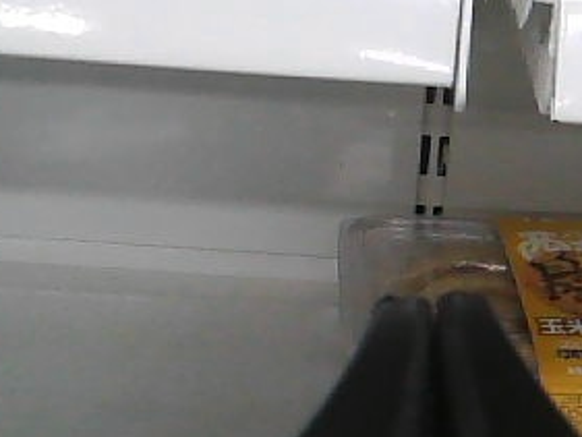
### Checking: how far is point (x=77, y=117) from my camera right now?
66.9cm

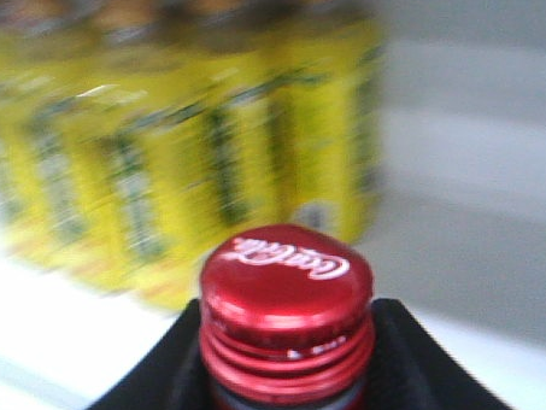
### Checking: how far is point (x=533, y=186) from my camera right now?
50.5cm

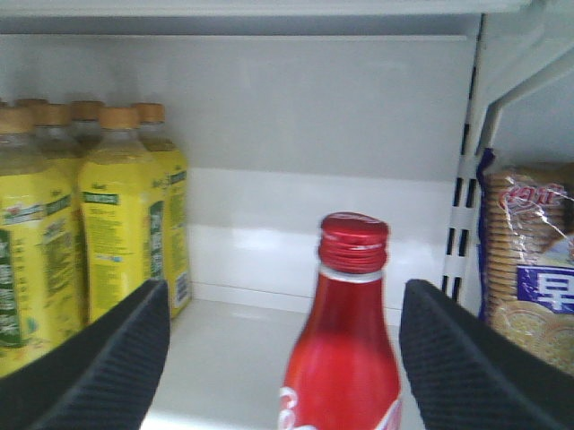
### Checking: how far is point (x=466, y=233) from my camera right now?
42.1cm

